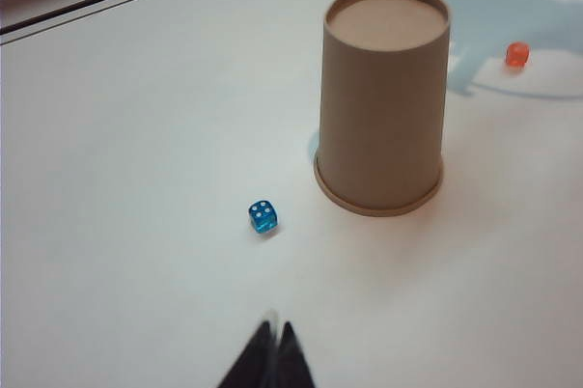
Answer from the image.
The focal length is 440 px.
**Question:** Follow the gripper's pointing line: does it get within 0.8 in of the blue die @ <263, 213>?
**Answer:** no

**Question:** Follow the gripper's pointing line: does it get within 1.1 in of the tan paper cup @ <384, 59>?
**Answer:** no

**Question:** if the hand moves 2.7 in straight ahead, does it still fall short of the tan paper cup @ <384, 59>
**Answer:** yes

**Question:** Distance the end effector must still advance to come level with the blue die @ <263, 213>? Reply in plain English.
**Answer:** Approx. 4.5 in.

